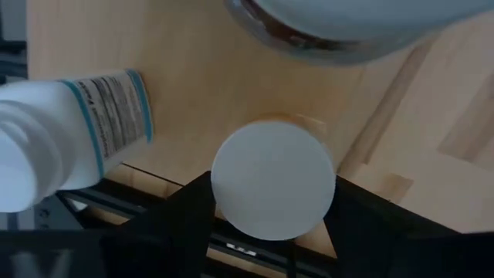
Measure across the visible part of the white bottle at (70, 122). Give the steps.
True span ≈ 4.7 cm
Opposite edges: (65, 80), (78, 188)
Span in pixels = √((78 - 65)² + (188 - 80)²) = 109 px
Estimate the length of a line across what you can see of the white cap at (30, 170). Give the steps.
True span ≈ 3.3 cm
Opposite edges: (30, 116), (30, 206)
Span in pixels = 206 - 116 = 90 px
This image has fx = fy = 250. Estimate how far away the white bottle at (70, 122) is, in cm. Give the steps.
Distance from the camera = focal length × true span / span in pixels = 250 × 4.7 / 109 = 10.8 cm
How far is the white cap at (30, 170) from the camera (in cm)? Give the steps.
Distance from the camera = focal length × true span / span in pixels = 250 × 3.3 / 90 = 9.2 cm
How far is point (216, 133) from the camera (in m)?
0.160
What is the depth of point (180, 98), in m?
0.154
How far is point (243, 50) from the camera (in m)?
0.139
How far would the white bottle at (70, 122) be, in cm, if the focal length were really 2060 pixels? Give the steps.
Distance from the camera = focal length × true span / span in pixels = 2060 × 4.7 / 109 = 88.8 cm
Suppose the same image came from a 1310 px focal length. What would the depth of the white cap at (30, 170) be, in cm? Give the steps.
Distance from the camera = focal length × true span / span in pixels = 1310 × 3.3 / 90 = 48.0 cm
